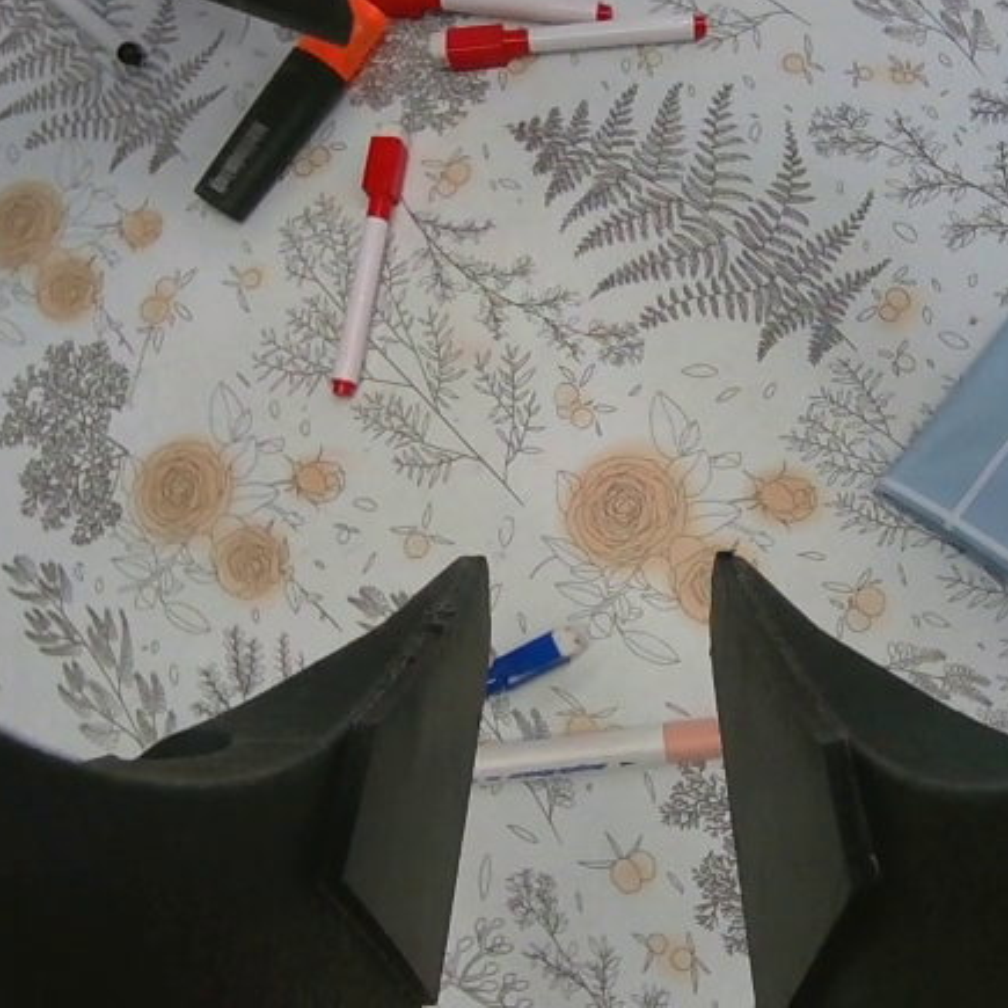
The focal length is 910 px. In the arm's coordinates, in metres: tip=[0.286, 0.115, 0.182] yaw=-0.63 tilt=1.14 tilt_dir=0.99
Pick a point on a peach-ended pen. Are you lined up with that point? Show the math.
Peach-ended pen: at (677, 742)
Spot straight below the gripper: (661, 647)
Offset right in the picture ≈ 0.005 m
Offset up in the picture ≈ -0.031 m
Picture right, in the arm's axes = (cos(yaw), sin(yaw)) = (cos(-0.63), sin(-0.63)) = (0.808, -0.589)
Picture up, in the arm's axes = (-sin(yaw), cos(yaw)) = (0.589, 0.808)
Move = offset right × picture right + offset up × picture up = 0.005 × (0.808, -0.589) + (-0.031) × (0.589, 0.808) = (-0.014, -0.028) m
Target = tip + move = (0.286, 0.115) + (-0.014, -0.028) = (0.272, 0.087) m
Length of the move = √((-0.014)² + (-0.028)²) = 0.031 m
Lined up (within 0.02 m)? 0.031 ≥ 0.02, so no
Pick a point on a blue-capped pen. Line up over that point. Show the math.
Blue-capped pen: at (552, 649)
Spot straight below the gripper: (661, 647)
Offset right in the picture ≈ -0.035 m
Offset up in the picture ≈ -0.001 m
Picture right, in the arm's axes = (cos(yaw), sin(yaw)) = (cos(-0.63), sin(-0.63)) = (0.808, -0.589)
Picture up, in the arm's axes = (-sin(yaw), cos(yaw)) = (0.589, 0.808)
Move = offset right × picture right + offset up × picture up = -0.035 × (0.808, -0.589) + (-0.001) × (0.589, 0.808) = (-0.029, 0.020) m
Target = tip + move = (0.286, 0.115) + (-0.029, 0.020) = (0.257, 0.135) m
Length of the move = √((-0.029)² + 0.020²) = 0.035 m
Lined up before moving (within 0.02 m)? 0.035 ≥ 0.02, so no
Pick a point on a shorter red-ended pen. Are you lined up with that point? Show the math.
Shorter red-ended pen: at (485, 45)
Spot straight below the gripper: (661, 647)
Offset right in the picture ≈ -0.066 m
Offset up in the picture ≈ 0.235 m
Picture right, in the arm's axes = (cos(yaw), sin(yaw)) = (cos(-0.63), sin(-0.63)) = (0.808, -0.589)
Picture up, in the arm's axes = (-sin(yaw), cos(yaw)) = (0.589, 0.808)
Move = offset right × picture right + offset up × picture up = -0.066 × (0.808, -0.589) + 0.235 × (0.589, 0.808) = (0.085, 0.229) m
Target = tip + move = (0.286, 0.115) + (0.085, 0.229) = (0.371, 0.344) m
Length of the move = √(0.085² + 0.229²) = 0.244 m
Lined up (within 0.02 m)? 0.244 ≥ 0.02, so no
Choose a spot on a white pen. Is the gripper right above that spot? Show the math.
White pen: at (383, 179)
Spot straight below the gripper: (661, 647)
Offset right in the picture ≈ -0.105 m
Offset up in the picture ≈ 0.178 m
Picture right, in the arm's axes = (cos(yaw), sin(yaw)) = (cos(-0.63), sin(-0.63)) = (0.808, -0.589)
Picture up, in the arm's axes = (-sin(yaw), cos(yaw)) = (0.589, 0.808)
Move = offset right × picture right + offset up × picture up = -0.105 × (0.808, -0.589) + 0.178 × (0.589, 0.808) = (0.020, 0.206) m
Target = tip + move = (0.286, 0.115) + (0.020, 0.206) = (0.306, 0.321) m
Length of the move = √(0.020² + 0.206²) = 0.207 m
Lined up (within 0.02 m)? 0.207 ≥ 0.02, so no
